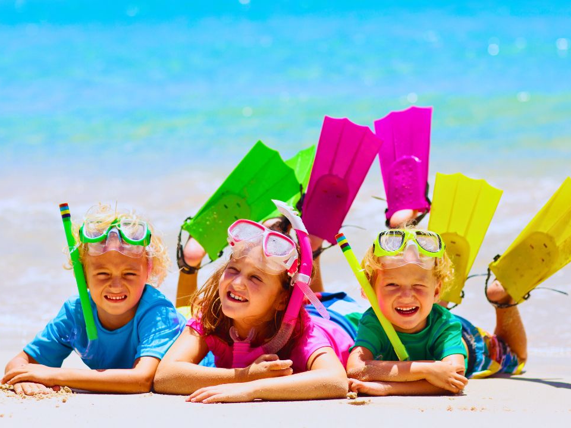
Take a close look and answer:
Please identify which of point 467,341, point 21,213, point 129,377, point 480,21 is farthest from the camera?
point 480,21

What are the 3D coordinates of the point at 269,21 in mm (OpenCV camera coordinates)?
(-339, -3997, 17929)

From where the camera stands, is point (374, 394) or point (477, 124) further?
point (477, 124)

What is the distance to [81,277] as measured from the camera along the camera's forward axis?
3423mm

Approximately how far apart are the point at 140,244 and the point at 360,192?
476 cm

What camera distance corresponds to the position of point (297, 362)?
3.36 meters

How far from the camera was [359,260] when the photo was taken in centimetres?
663

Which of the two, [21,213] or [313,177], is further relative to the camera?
[21,213]

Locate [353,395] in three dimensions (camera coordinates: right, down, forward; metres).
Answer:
(0.25, 0.67, 3.20)

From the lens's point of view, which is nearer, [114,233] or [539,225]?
[114,233]

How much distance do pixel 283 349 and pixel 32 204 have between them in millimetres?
5291

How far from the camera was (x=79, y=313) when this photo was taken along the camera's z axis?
355 cm

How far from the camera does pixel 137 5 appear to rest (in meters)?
19.4

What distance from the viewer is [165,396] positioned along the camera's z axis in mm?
3216

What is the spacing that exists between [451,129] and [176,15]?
971 cm

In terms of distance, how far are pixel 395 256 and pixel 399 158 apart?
1405mm

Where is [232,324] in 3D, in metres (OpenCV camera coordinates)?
(-0.21, 0.44, 3.46)

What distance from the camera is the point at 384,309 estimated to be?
3422mm

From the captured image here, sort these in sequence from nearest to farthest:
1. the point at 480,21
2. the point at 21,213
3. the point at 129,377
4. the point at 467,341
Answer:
the point at 129,377, the point at 467,341, the point at 21,213, the point at 480,21

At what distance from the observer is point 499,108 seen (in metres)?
11.5

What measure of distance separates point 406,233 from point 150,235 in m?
1.02

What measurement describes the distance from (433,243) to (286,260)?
2.01 feet

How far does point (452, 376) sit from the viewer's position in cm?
331
